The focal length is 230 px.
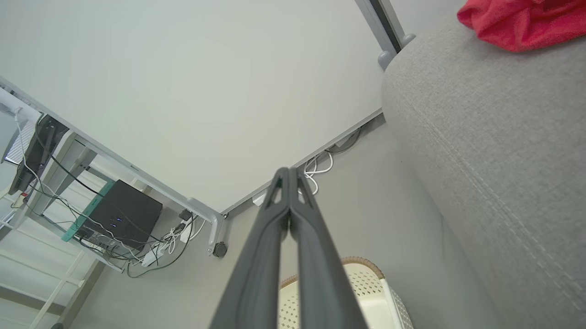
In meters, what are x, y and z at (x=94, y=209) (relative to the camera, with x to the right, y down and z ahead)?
(-1.410, 0.336, 1.552)

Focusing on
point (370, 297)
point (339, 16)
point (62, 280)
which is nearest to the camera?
point (370, 297)

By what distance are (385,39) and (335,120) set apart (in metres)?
0.282

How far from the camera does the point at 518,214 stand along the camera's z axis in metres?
0.154

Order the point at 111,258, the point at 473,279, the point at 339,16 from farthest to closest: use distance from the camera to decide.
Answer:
the point at 111,258 → the point at 339,16 → the point at 473,279

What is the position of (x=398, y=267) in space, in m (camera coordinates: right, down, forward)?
(0.245, 0.236, 0.498)

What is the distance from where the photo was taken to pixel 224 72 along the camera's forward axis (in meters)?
0.672

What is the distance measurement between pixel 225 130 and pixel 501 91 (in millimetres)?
736

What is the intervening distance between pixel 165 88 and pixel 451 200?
77.9cm

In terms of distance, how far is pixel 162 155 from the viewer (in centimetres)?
85.4

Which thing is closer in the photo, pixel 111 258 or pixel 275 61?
pixel 275 61

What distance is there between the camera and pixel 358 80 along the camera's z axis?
2.297 ft

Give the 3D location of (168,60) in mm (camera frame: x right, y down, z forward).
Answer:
(-357, -301, 644)

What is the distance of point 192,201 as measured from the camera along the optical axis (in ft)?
3.318

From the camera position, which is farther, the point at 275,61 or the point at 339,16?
the point at 275,61

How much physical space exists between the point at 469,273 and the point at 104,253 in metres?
2.233

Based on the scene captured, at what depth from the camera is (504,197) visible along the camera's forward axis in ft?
0.541

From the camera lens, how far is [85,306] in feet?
6.247

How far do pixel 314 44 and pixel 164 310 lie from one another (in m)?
1.298

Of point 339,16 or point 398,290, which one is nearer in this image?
point 398,290

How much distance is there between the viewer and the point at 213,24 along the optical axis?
1.939ft

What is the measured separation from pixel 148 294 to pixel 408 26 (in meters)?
1.712

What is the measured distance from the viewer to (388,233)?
0.563m
